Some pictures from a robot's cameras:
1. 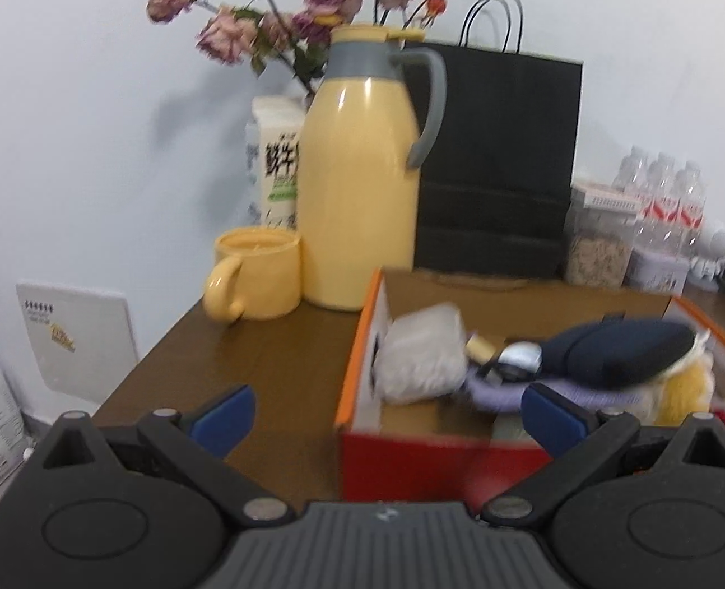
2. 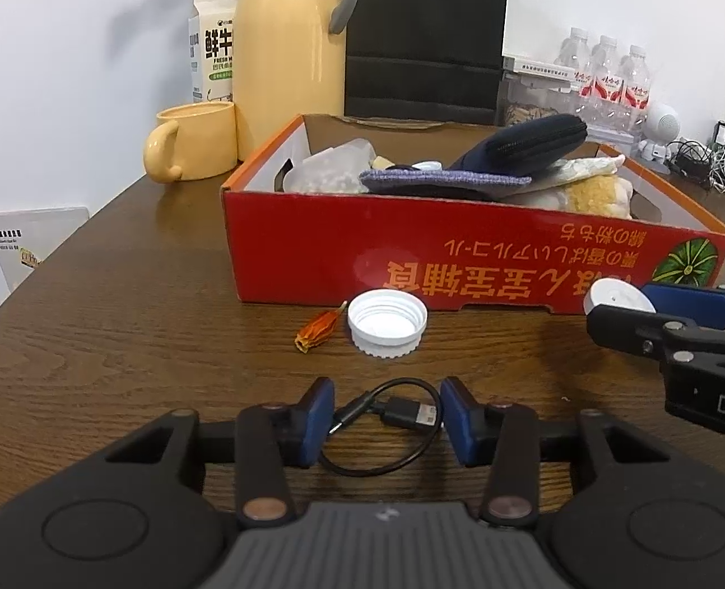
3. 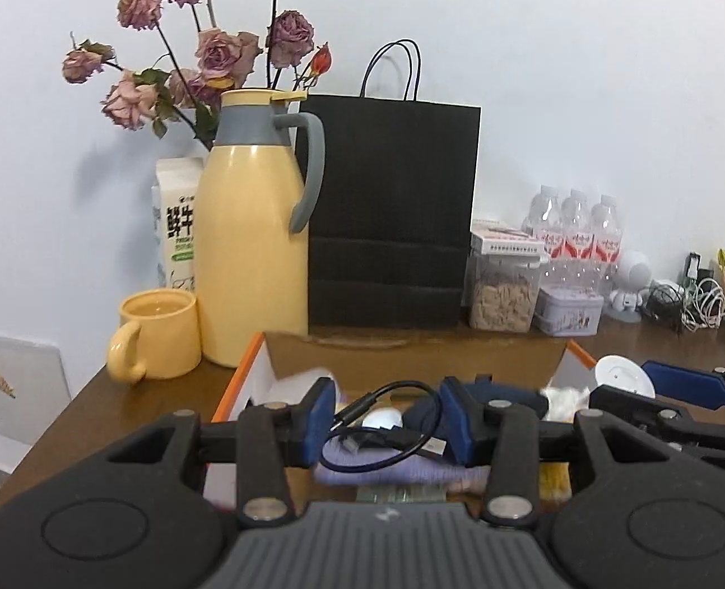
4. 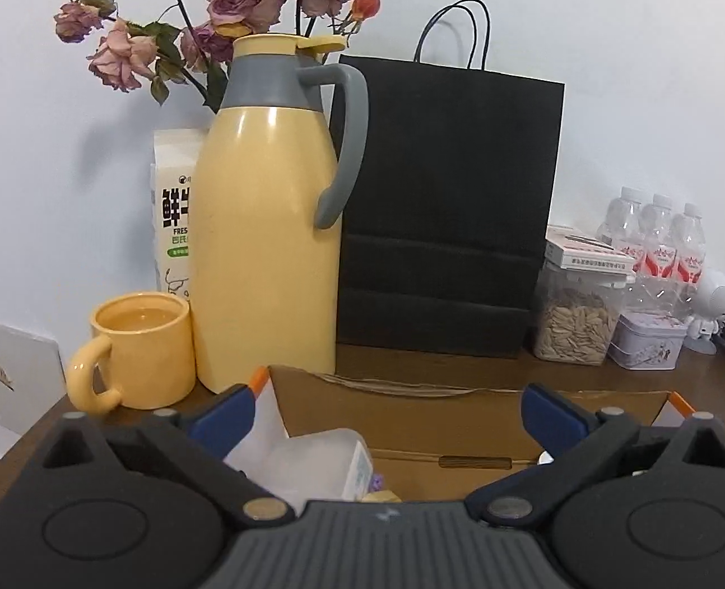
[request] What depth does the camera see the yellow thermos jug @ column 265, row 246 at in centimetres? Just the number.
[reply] 31.6
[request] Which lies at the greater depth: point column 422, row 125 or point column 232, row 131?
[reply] point column 422, row 125
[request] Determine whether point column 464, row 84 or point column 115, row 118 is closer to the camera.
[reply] point column 464, row 84
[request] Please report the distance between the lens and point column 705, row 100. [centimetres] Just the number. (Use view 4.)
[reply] 44.4
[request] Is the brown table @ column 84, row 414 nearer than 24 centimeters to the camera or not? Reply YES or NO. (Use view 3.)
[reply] NO
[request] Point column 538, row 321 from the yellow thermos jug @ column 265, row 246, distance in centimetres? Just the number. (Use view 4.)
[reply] 33.3
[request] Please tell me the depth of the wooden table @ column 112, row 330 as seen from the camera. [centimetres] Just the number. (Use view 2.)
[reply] 22.0
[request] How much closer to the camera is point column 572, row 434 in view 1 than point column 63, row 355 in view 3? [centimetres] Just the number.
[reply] 66.0
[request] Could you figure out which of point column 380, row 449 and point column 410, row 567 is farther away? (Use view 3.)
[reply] point column 380, row 449
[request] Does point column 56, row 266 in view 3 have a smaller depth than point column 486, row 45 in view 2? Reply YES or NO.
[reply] NO
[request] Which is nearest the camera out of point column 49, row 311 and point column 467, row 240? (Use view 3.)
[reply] point column 467, row 240
